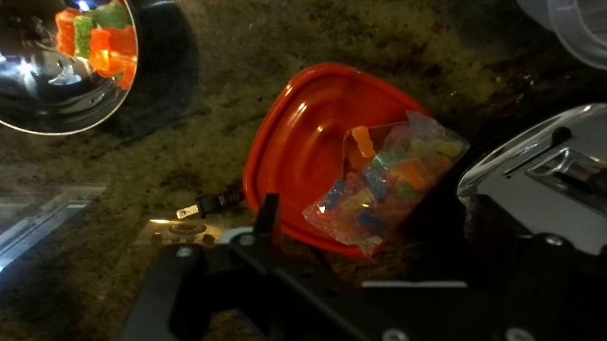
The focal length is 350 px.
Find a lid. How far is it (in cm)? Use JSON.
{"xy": [304, 128], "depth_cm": 29.0}
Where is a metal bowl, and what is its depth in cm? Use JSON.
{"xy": [66, 101], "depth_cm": 23.4}
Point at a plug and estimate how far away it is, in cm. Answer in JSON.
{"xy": [211, 204], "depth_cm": 29.5}
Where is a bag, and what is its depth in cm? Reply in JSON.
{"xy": [384, 180], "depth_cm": 28.4}
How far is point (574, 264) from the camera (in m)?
0.106
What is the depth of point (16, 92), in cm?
22.4
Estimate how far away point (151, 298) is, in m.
0.089
